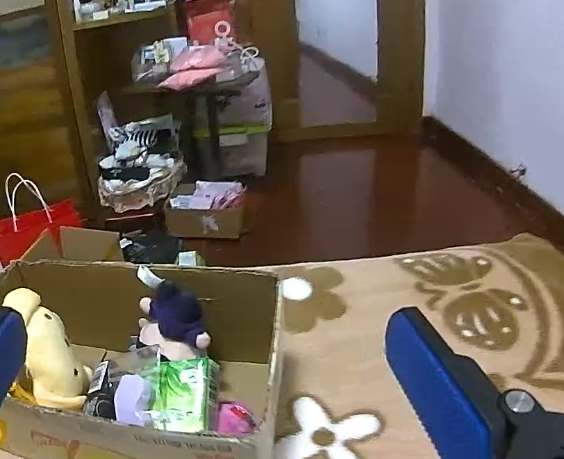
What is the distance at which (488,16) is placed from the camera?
4.724ft

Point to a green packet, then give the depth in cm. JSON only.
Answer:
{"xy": [185, 387], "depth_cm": 26.5}

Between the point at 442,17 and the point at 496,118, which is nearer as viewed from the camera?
the point at 496,118

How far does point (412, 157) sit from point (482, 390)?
2.007 m

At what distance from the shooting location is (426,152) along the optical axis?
202.4 cm

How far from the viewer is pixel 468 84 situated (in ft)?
5.646

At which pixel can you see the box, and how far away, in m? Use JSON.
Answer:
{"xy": [139, 456], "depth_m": 0.232}

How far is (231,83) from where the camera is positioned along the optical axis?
3.830ft

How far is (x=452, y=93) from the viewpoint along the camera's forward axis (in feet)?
6.147

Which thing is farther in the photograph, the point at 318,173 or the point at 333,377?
the point at 318,173

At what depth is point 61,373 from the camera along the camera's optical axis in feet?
0.853

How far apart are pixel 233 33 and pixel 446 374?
5.691 ft

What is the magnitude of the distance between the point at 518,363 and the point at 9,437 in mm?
446

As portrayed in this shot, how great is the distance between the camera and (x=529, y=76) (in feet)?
4.258

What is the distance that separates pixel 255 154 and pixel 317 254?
51.7cm

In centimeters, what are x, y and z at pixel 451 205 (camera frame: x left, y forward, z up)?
(-66.4, 158.5, 8.0)

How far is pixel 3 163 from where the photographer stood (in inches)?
52.33

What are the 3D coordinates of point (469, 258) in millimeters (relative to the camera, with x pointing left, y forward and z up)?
(-238, 504, -40)

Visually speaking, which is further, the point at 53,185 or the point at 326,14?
the point at 326,14
